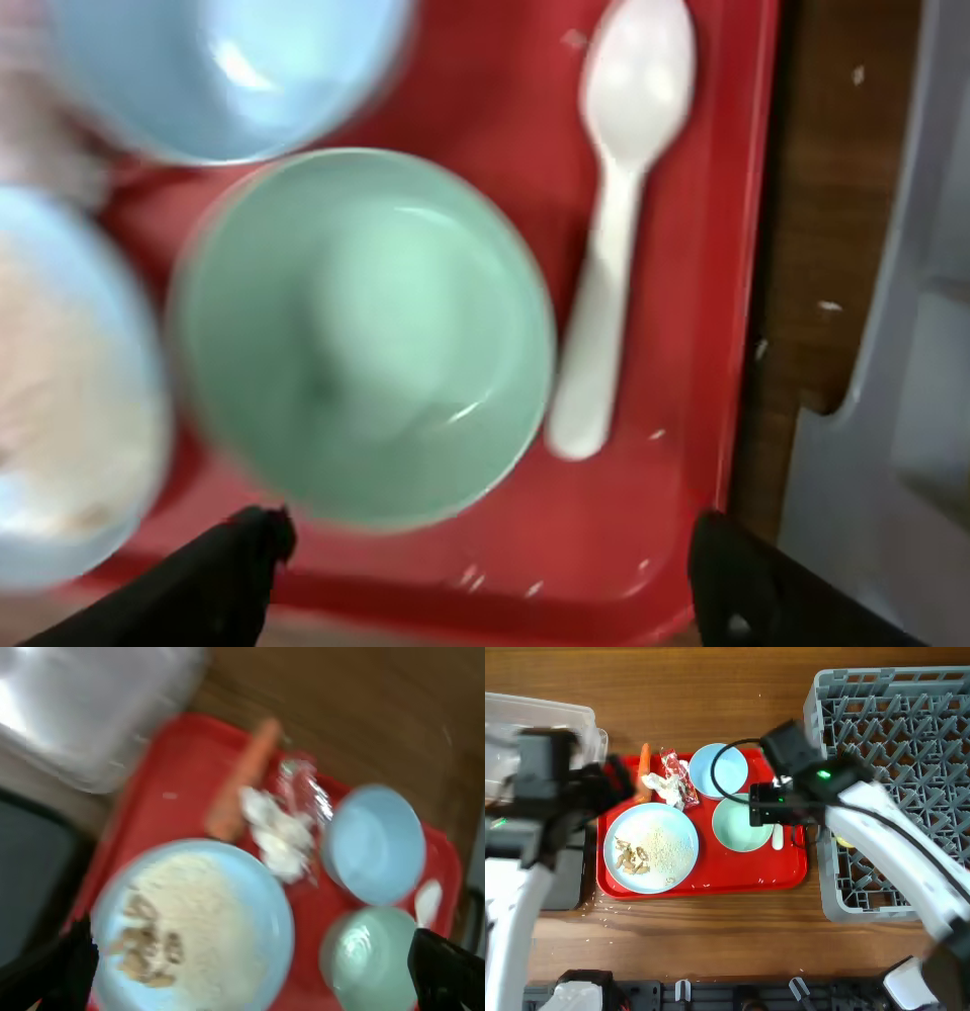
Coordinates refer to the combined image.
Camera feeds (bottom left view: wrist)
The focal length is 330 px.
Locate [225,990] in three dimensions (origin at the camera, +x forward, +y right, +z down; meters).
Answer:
(0.313, -0.016, 0.154)

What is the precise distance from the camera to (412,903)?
395mm

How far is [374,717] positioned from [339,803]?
0.420 ft

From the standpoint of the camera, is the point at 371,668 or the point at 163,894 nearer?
the point at 163,894

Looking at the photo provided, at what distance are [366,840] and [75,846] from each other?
30.3 cm

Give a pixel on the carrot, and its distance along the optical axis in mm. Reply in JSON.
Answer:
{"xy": [245, 776], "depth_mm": 309}

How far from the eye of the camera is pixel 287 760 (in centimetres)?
34.7

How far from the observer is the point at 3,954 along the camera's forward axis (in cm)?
26.6

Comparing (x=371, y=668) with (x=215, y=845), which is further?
(x=371, y=668)

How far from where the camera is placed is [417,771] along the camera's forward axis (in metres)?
0.420

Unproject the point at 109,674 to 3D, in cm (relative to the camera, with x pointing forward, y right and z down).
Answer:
(31.0, -12.4, -14.4)

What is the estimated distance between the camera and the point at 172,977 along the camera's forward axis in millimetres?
297

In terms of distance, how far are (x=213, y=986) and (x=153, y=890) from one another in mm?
108

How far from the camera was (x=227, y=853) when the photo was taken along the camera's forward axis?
0.315m

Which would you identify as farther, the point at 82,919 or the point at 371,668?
the point at 371,668

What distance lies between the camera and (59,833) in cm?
28.6

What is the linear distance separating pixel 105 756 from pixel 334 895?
0.273 meters

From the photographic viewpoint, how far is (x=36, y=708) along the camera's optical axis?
0.290 m
